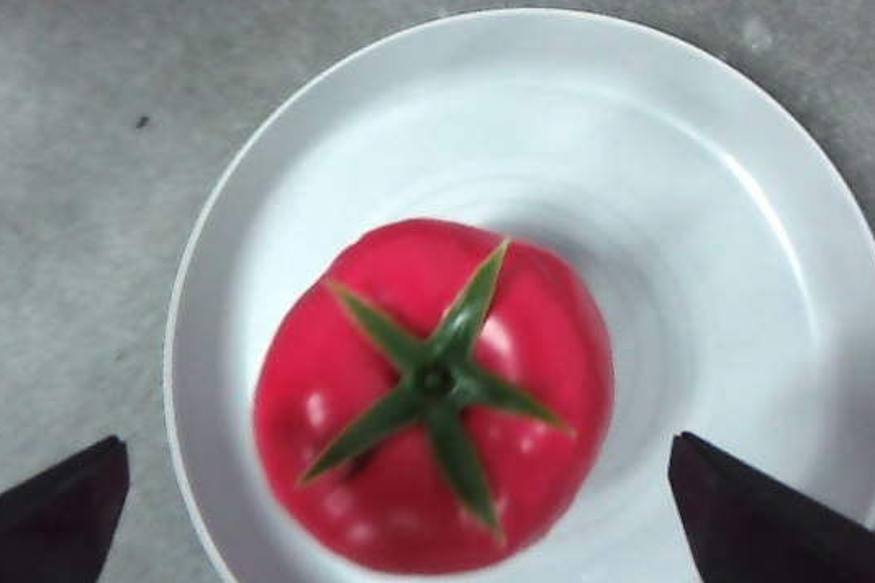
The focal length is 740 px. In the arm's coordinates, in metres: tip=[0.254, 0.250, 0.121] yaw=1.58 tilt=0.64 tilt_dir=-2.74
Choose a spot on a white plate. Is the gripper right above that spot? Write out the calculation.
White plate: at (682, 185)
Where the gripper would land: (431, 456)
Offset right in the picture ≈ 0.056 m
Offset up in the picture ≈ 0.070 m
Picture right, in the arm's axes = (cos(yaw), sin(yaw)) = (cos(1.58), sin(1.58)) = (-0.009, 1.000)
Picture up, in the arm's axes = (-sin(yaw), cos(yaw)) = (-1.000, -0.009)
Move = offset right × picture right + offset up × picture up = 0.056 × (-0.009, 1.000) + 0.070 × (-1.000, -0.009) = (-0.071, 0.055) m
Target = tip + move = (0.254, 0.250) + (-0.071, 0.055) = (0.183, 0.305) m
Distance to move = √((-0.071)² + 0.055²) = 0.090 m
Lined up (within 0.02 m)? 0.090 ≥ 0.02, so no
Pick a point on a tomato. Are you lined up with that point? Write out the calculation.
Tomato: at (435, 395)
Where the gripper would land: (431, 456)
Offset right in the picture ≈ 0.001 m
Offset up in the picture ≈ 0.012 m
Picture right, in the arm's axes = (cos(yaw), sin(yaw)) = (cos(1.58), sin(1.58)) = (-0.009, 1.000)
Picture up, in the arm's axes = (-sin(yaw), cos(yaw)) = (-1.000, -0.009)
Move = offset right × picture right + offset up × picture up = 0.001 × (-0.009, 1.000) + 0.012 × (-1.000, -0.009) = (-0.012, 0.001) m
Target = tip + move = (0.254, 0.250) + (-0.012, 0.001) = (0.242, 0.251) m
Distance to move = √((-0.012)² + 0.001²) = 0.012 m
Lined up (within 0.02 m)? 0.012 < 0.02, so yes
